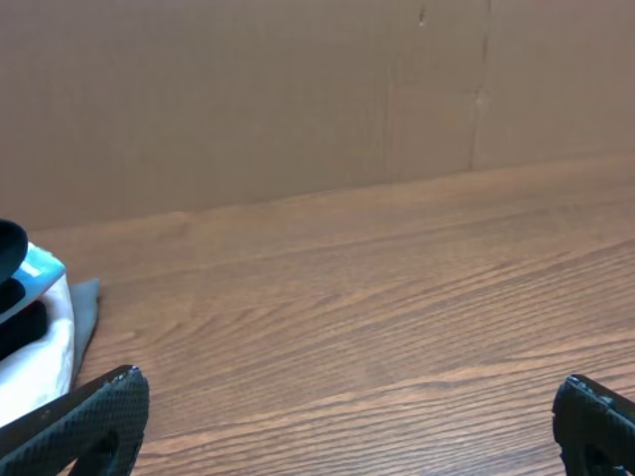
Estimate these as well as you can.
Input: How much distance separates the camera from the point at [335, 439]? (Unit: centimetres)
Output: 27.7 centimetres.
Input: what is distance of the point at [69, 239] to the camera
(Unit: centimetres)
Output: 56.0 centimetres.
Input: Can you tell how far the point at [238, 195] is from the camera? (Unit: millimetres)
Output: 613 millimetres.
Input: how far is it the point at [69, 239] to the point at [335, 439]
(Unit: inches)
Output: 17.5 inches.
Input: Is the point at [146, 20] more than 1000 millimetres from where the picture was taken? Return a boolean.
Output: False
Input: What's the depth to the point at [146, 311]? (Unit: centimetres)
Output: 41.6 centimetres.
